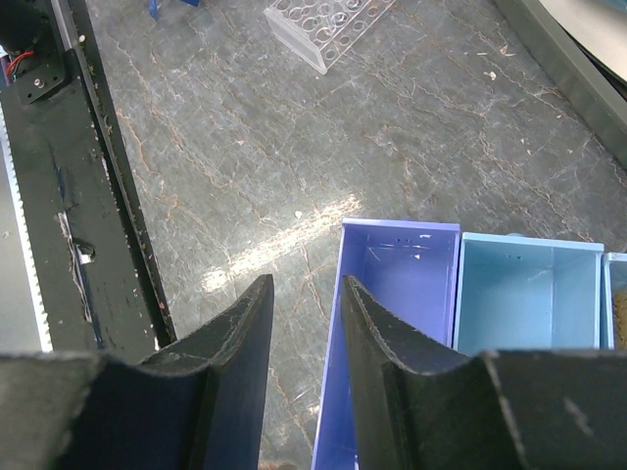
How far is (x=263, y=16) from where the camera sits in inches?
15.82

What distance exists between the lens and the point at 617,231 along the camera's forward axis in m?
0.274

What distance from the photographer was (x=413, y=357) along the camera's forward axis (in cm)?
7.5

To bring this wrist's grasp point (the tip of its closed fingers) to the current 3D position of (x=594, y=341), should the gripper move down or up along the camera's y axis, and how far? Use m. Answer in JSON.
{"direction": "down", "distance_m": 0.036}

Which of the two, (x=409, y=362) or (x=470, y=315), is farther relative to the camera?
(x=470, y=315)

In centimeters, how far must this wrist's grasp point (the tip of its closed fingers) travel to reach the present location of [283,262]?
19.0

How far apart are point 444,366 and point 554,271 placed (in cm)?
25.2

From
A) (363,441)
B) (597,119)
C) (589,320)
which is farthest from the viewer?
(597,119)

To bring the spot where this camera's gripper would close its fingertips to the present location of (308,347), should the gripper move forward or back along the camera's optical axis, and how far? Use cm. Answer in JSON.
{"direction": "forward", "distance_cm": 16.8}

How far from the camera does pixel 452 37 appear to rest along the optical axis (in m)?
0.339

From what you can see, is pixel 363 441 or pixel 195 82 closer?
pixel 363 441

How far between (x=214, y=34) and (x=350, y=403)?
15.49 inches

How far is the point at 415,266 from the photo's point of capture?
11.84 inches

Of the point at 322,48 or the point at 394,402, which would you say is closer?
the point at 394,402

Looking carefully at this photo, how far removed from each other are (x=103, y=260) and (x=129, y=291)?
0.048 metres

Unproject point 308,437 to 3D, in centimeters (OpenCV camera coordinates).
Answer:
(-0.3, 16.0, 30.2)

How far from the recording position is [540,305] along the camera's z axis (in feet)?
0.894

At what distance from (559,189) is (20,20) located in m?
0.598

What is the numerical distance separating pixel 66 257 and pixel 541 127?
46.6cm

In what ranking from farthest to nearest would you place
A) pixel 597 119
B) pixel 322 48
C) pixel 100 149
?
pixel 100 149, pixel 322 48, pixel 597 119

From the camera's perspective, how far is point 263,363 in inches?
4.61

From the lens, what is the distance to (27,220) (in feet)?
1.402

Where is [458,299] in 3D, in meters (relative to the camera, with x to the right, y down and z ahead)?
(0.087, 0.037, 0.226)

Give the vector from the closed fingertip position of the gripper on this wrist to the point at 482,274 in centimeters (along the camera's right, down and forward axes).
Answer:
(13.1, 0.9, 13.9)

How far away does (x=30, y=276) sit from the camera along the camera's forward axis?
410mm

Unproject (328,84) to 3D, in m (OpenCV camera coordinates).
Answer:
(0.016, -0.143, 0.363)
